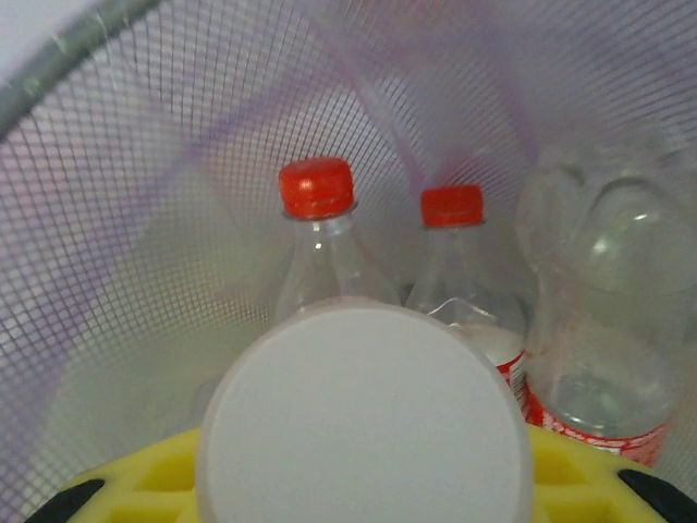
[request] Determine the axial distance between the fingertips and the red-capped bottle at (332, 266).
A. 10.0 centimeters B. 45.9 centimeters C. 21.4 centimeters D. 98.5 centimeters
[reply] A. 10.0 centimeters
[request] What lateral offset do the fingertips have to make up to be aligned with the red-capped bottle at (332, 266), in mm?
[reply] Left: 10 millimeters
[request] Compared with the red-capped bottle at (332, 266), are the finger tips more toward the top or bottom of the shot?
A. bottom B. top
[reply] A. bottom
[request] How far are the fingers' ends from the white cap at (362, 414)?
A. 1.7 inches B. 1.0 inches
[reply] A. 1.7 inches
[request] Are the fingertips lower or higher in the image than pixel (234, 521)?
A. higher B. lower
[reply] A. higher
